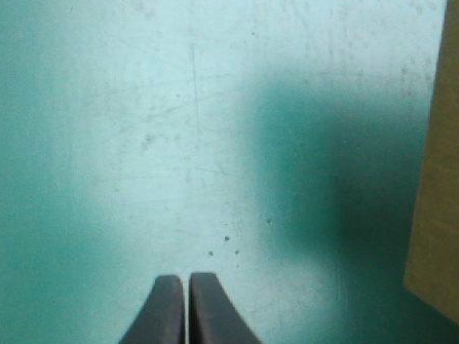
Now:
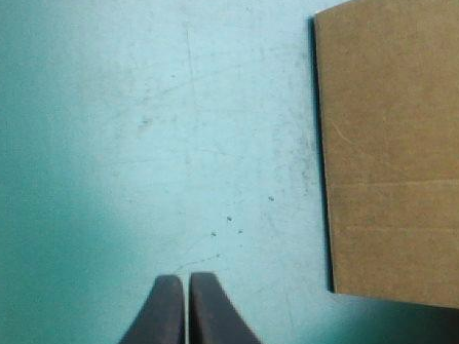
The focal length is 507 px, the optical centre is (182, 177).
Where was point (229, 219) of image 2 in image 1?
[227, 239]
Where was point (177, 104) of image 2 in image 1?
[180, 123]
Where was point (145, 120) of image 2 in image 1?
[148, 137]
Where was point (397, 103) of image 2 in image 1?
moved
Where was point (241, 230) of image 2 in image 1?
[239, 251]
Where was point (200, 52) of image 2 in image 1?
[205, 73]
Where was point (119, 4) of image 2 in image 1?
[128, 23]
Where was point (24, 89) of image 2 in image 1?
[30, 102]
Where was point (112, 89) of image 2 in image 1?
[117, 106]
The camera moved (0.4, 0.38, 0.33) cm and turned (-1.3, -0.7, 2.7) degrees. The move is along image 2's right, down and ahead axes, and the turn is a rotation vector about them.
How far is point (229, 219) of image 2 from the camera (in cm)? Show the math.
Match in image 1: (227, 239)
Lens distortion: small
With the camera's turn undone = (227, 239) rotated by (1.3, 0.7, -2.7) degrees = (236, 225)
Shift in x = 236 - 229 = 7 px, too small to triangulate
Depth ≈ 31.6 cm
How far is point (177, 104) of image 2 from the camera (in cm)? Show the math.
Match in image 1: (180, 123)
Lens distortion: small
With the camera's turn undone = (180, 123) rotated by (1.3, 0.7, -2.7) degrees = (183, 111)
Shift in y = 111 - 104 = 7 px, too small to triangulate
Depth ≈ 31.0 cm
